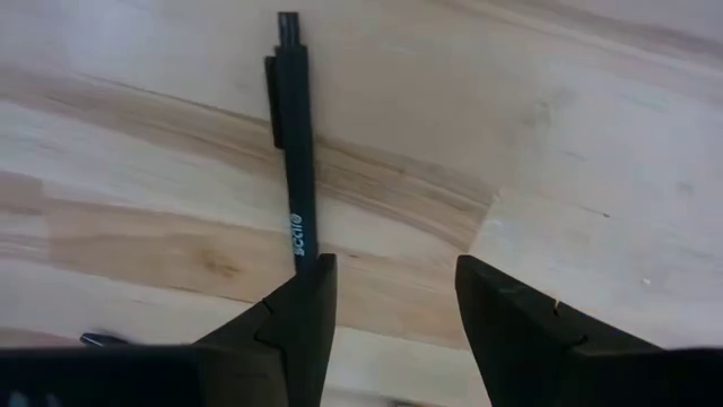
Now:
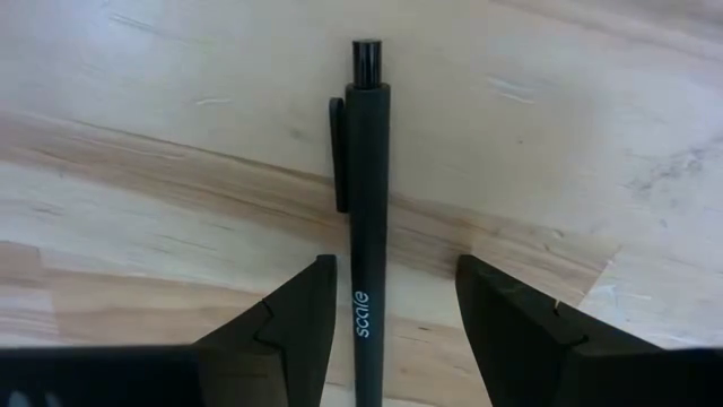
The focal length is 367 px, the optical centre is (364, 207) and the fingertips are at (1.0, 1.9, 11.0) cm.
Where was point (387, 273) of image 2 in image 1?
[317, 204]
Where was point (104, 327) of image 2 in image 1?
[89, 252]
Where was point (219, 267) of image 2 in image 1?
[186, 198]
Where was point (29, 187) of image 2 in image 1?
[37, 126]
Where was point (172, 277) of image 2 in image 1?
[147, 207]
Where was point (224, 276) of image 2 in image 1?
[189, 206]
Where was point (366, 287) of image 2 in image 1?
[299, 212]
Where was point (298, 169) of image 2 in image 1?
[243, 113]
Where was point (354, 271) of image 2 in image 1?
[287, 197]
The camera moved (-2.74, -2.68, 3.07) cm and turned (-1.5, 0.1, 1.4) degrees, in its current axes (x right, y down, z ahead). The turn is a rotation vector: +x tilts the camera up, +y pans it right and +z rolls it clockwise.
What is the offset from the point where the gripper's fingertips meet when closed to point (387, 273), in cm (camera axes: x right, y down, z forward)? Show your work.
In image 1: (317, 204)
Lens distortion: small
Corrected for the turn = (317, 204) rotated by (1.5, -0.1, -1.4) degrees = (316, 196)
Parallax in y = 196 - 273 = -77 px
Pixels from centre = 196 - 207 = -11 px
Depth = (focal length * move down - pixels from centre * move ahead) / parallax = (367 * (-2.68) - (-11) * 3.07) / (-77) = (-983.56 - (-33.77)) / (-77) = -949.79 / (-77) = 12.3 cm
Right of the camera = (x - centre x) * depth / focal length = (387 - 364) * 12.3 / 367 = 0.8 cm
Down from the camera = (y - centre y) * depth / focal length = (273 - 207) * 12.3 / 367 = 2.2 cm
From the fingertips = (right, down, depth) - fingertips = (0.8, 2.2, 12.3) - (1.0, 1.9, 11.0) = (-0.2, 0.3, 1.3) cm
Between the fingers? maybe
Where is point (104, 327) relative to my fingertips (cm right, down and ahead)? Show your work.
In image 1: (89, 252)
Lens distortion: small
Corrected for the turn = (89, 252) rotated by (1.5, -0.1, -1.4) degrees = (90, 249)
Parallax in y = 249 - 327 = -78 px
Pixels from centre = 249 - 207 = 42 px
Depth = (focal length * move down - pixels from centre * move ahead) / parallax = (367 * (-2.68) - 42 * 3.07) / (-78) = (-983.56 - 128.94) / (-78) = -1112.5 / (-78) = 14.3 cm
Right of the camera: about -10.3 cm
Down from the camera: about 4.7 cm
From the fingertips = (right, down, depth) - fingertips = (-10.3, 4.7, 14.3) - (1.0, 1.9, 11.0) = (-11.3, 2.8, 3.3) cm
Between the fingers? no
